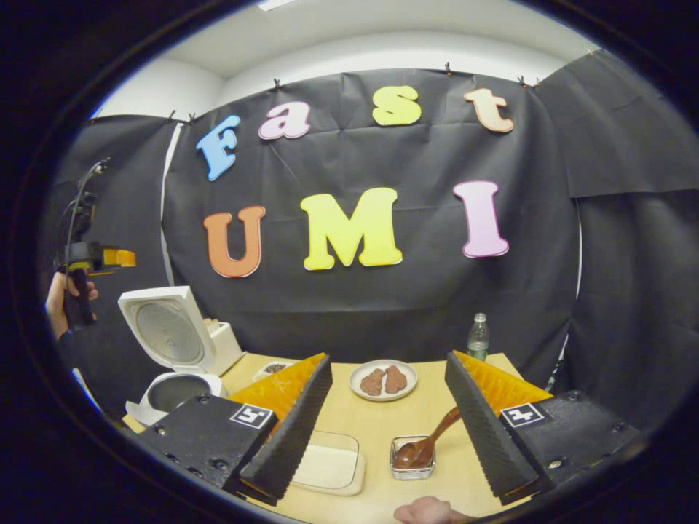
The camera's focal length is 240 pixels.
(1) Taking 2000 mm as the threshold, is the point at [234, 145] beyond it from the camera? Answer yes or no.
Solution: no
(2) Taking 340 mm as the threshold, is the point at [510, 243] beyond it from the camera? Answer yes or no.
Solution: yes
(3) Taking 700 mm as the threshold, is the point at [210, 180] beyond it from the camera? Answer yes or no.
Solution: yes
(4) Taking 2000 mm as the threshold, is the point at [335, 190] beyond it from the camera? Answer yes or no.
Solution: no
(5) Taking 2000 mm as the threshold, is the point at [223, 216] beyond it from the camera? Answer yes or no.
Solution: no
(6) Taking 1500 mm as the threshold, is the point at [203, 171] beyond it from the camera? Answer yes or no.
Solution: no
(7) In the actual world, the point at [210, 180] is how far from the point at [335, 190] (mm)? No need to be exact.
Solution: The point at [210, 180] and the point at [335, 190] sit about 624 mm from each other.
